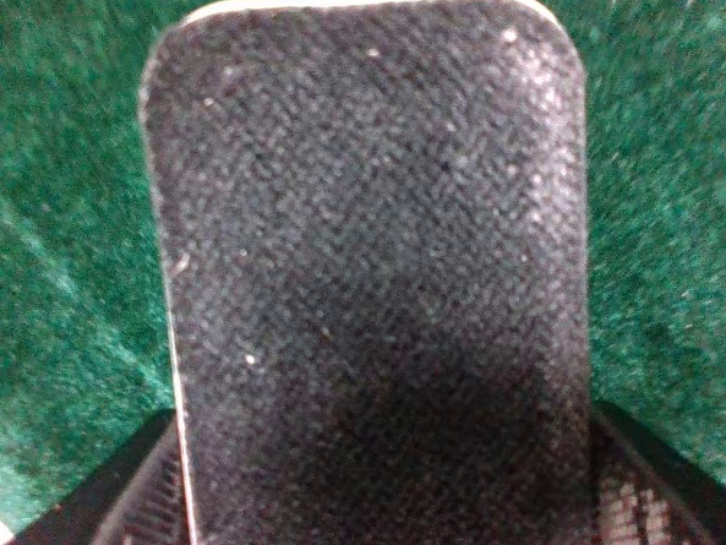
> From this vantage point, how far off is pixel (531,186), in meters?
0.092
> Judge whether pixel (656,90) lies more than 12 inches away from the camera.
no
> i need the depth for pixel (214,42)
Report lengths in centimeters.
8.9
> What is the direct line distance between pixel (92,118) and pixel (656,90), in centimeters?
11.6
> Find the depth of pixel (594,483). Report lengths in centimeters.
9.8
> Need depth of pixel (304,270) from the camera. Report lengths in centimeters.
9.2
